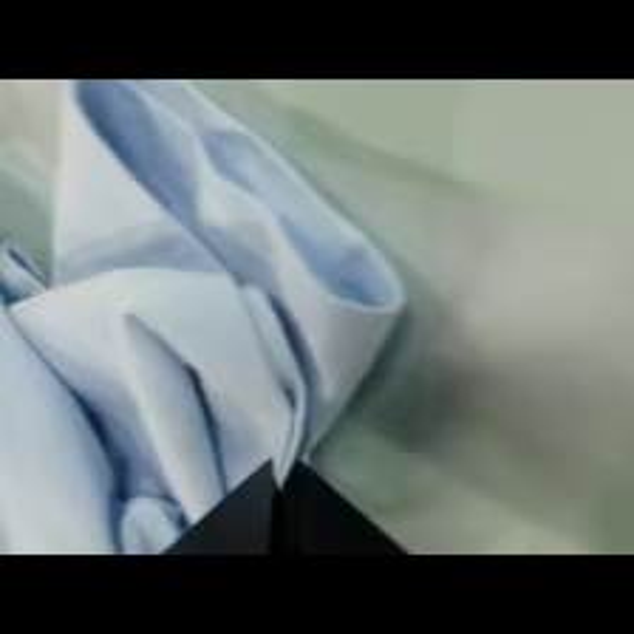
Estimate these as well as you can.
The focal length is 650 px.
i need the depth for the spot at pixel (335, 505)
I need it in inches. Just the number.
6.2

